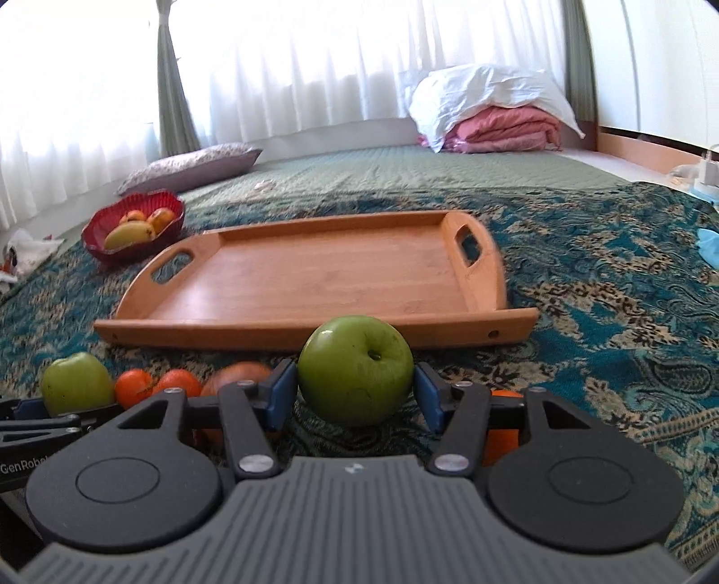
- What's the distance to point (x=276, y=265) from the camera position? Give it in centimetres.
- 35.7 cm
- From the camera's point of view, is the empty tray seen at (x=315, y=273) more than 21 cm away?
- Yes
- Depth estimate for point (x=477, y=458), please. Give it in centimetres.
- 5.8 cm
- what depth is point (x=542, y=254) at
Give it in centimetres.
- 31.9 cm
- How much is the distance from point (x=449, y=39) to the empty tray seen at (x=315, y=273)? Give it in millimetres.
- 1623 mm
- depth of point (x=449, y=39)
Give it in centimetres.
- 128.5 cm
